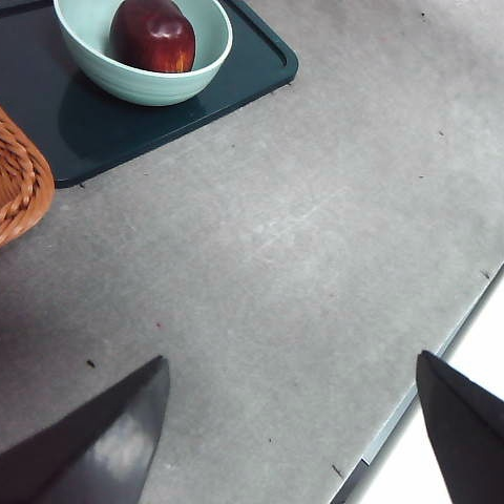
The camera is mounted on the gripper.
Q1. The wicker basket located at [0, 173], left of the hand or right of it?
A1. Left

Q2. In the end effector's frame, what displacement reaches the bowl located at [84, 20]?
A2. Left by 15.6 cm / up by 10.8 cm / forward by 28.6 cm

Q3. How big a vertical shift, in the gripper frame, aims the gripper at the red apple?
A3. Up by 9.4 cm

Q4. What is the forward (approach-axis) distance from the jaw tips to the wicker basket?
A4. About 15.0 cm

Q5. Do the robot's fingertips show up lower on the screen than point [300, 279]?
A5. Yes

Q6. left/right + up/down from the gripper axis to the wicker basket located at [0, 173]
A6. Left by 15.8 cm / up by 2.1 cm

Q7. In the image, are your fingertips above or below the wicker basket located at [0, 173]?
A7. Below

